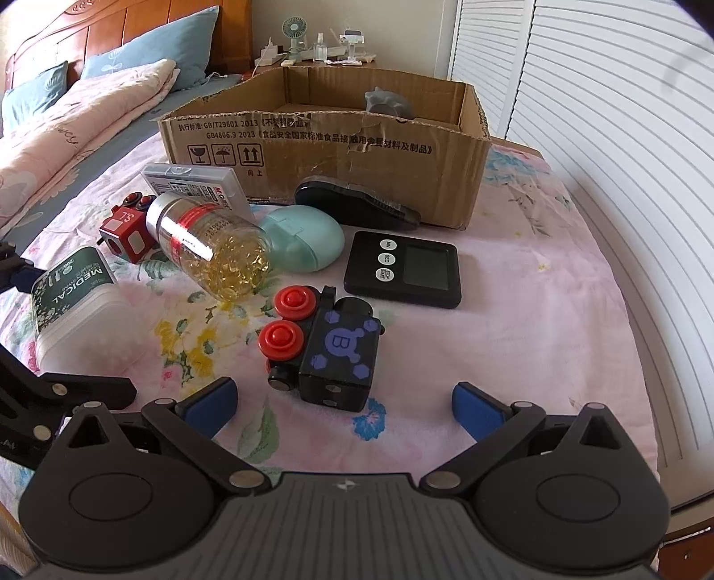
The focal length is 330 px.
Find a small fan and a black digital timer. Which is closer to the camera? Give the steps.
Small fan: pixel (293, 26), depth ≈ 92.8 cm
Black digital timer: pixel (388, 267), depth ≈ 19.6 cm
Depths: 19.6 < 92.8
Closer to the camera: black digital timer
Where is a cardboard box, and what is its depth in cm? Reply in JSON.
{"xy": [286, 126], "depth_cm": 19.6}
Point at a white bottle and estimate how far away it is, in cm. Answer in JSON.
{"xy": [321, 49], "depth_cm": 100.7}
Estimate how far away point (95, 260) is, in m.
0.153
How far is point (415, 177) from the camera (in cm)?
20.3
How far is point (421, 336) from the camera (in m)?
0.172
